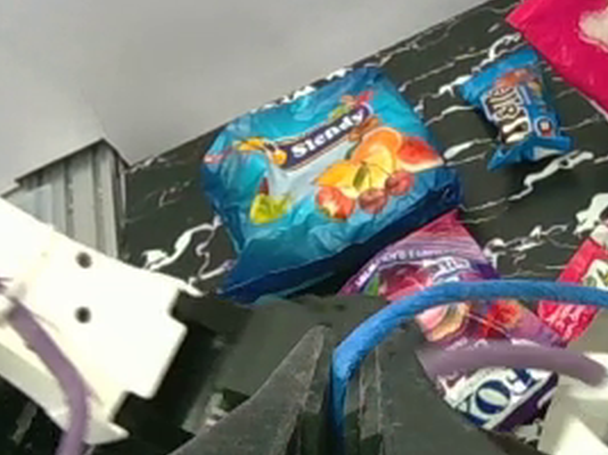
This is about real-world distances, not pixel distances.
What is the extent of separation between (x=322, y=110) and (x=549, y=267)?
0.232m

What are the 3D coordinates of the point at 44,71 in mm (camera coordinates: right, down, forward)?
(-219, -133, 790)

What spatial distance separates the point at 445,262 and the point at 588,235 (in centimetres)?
10.7

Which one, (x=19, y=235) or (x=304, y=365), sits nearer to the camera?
(x=304, y=365)

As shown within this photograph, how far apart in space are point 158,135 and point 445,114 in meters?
0.292

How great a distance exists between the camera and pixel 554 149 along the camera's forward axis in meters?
0.618

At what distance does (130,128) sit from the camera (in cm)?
85.0

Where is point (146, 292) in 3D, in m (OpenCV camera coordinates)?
(-0.059, 0.025, 0.348)

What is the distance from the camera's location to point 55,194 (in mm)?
853

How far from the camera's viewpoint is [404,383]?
0.114 metres

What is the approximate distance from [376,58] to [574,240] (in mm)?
275

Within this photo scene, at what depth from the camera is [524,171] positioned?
2.105 ft

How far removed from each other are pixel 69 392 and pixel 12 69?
1.709 ft

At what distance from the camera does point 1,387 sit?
0.531m

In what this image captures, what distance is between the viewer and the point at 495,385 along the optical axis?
0.516 metres

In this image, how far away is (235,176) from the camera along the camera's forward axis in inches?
26.29

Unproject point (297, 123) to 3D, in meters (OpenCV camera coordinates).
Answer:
(-0.004, -0.082, 0.715)

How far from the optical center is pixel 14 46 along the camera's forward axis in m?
0.769

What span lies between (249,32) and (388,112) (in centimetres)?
18.4
